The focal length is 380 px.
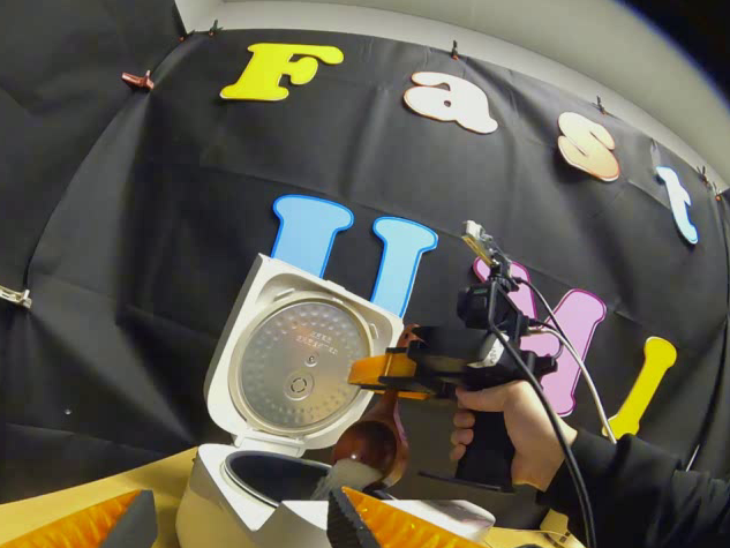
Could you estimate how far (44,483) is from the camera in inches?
17.00

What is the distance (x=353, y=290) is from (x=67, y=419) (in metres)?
0.68

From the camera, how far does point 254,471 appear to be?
315 millimetres

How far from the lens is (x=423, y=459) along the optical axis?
0.68 meters

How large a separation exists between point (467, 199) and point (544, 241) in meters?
0.20

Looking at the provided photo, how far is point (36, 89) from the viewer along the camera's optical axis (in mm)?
419

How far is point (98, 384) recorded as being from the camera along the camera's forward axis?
0.57 m

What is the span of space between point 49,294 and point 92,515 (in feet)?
2.31

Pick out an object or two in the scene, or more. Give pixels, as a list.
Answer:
- wooden spoon [371, 443]
- dark sleeve [649, 501]
- cable [554, 420]

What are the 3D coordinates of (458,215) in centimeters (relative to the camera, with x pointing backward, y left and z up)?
(-75.9, -20.2, 14.2)

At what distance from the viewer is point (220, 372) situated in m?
0.36

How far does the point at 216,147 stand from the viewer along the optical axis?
0.77 meters

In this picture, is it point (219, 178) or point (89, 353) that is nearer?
point (89, 353)

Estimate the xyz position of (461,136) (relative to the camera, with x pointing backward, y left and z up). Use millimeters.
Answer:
(-827, -256, 375)

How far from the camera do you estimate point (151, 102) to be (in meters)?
0.81

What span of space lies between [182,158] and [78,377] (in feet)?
2.01

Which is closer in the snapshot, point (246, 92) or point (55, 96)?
point (55, 96)
